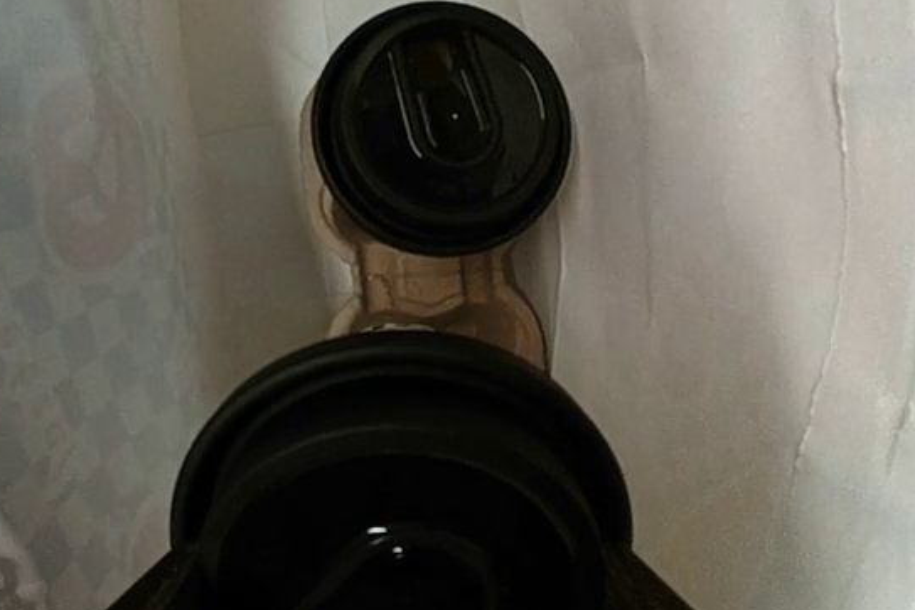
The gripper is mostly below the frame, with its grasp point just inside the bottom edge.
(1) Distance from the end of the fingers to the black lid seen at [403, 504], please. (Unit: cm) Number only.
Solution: 2.6
